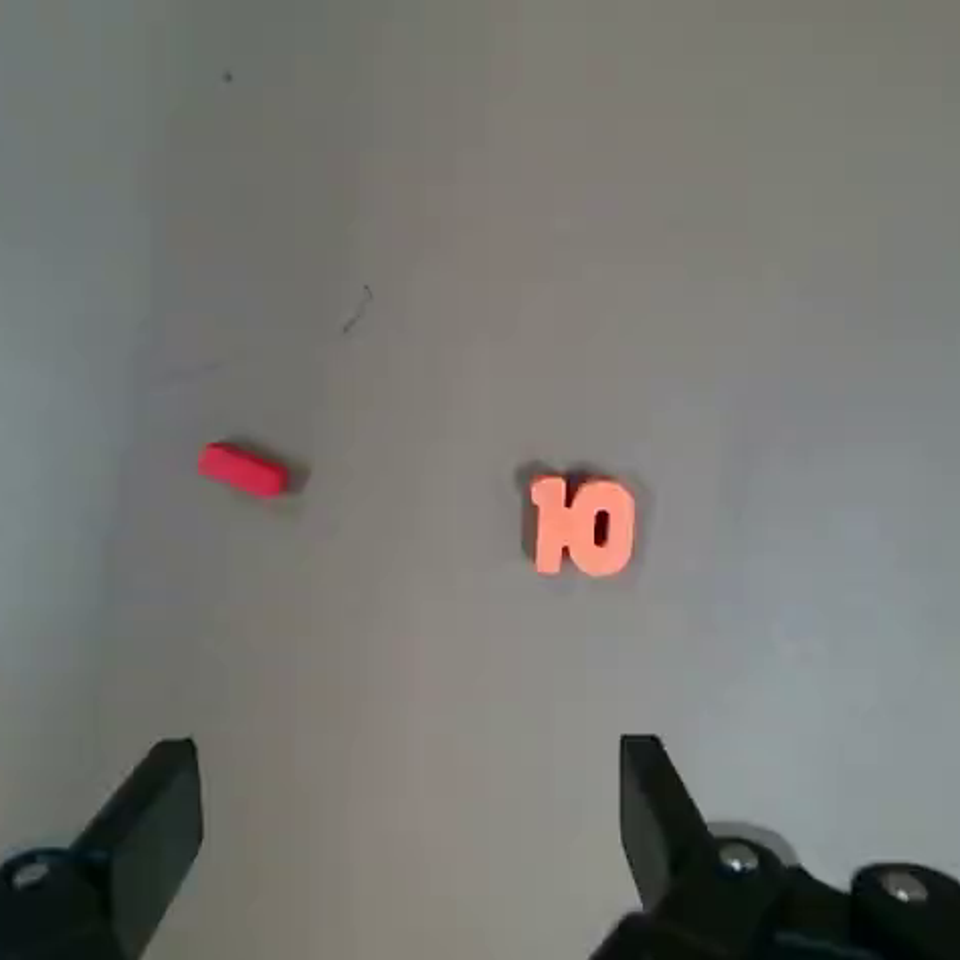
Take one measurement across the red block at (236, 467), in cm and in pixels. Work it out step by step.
Physical span: about 3.5 cm
Edges: (200, 454), (285, 485)
Apparent span = sqrt((285 - 200)^2 + (485 - 454)^2) = 90 px
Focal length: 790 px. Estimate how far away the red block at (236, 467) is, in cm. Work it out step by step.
Depth = focal length * physical span / apparent span = 790 * 3.5 / 90 = 30.7 cm
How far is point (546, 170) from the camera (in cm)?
28.8
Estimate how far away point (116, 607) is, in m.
0.316
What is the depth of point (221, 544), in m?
0.311
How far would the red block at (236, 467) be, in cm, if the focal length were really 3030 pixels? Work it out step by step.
Depth = focal length * physical span / apparent span = 3030 * 3.5 / 90 = 117.8 cm
